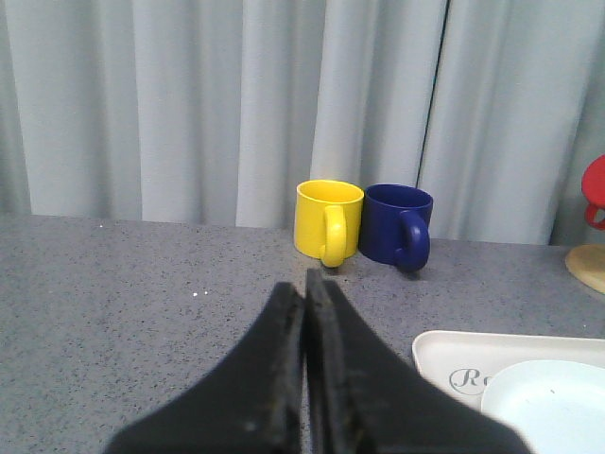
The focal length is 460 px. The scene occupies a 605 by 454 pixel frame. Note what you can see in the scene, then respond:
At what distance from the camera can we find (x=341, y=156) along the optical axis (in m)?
0.647

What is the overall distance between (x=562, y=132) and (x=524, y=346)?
32.1 cm

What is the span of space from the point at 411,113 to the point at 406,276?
0.215 meters

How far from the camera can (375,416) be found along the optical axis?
61mm

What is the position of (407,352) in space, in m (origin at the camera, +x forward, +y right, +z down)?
(0.440, 0.099, 0.138)

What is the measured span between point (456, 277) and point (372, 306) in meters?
0.139

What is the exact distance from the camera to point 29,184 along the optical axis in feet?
2.173

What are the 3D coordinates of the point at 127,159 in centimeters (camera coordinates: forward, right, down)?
(67.2, -25.4, -6.7)

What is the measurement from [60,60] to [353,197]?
422mm

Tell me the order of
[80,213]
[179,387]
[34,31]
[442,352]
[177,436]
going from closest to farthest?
[177,436] < [179,387] < [442,352] < [34,31] < [80,213]

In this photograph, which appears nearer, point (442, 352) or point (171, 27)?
point (442, 352)

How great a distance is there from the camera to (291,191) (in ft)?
2.251

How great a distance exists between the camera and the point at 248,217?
26.81 inches

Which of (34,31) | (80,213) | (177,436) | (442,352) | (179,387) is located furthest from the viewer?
(80,213)

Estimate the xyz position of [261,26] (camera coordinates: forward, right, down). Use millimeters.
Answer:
(582, -52, -225)

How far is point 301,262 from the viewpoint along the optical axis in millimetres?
592

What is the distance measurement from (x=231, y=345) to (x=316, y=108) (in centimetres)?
35.0

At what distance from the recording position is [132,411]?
354 millimetres

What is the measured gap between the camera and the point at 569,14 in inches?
22.62

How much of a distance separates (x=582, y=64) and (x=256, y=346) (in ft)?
2.148

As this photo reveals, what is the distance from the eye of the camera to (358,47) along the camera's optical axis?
1.959 ft

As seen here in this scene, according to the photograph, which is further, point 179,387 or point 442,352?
point 442,352
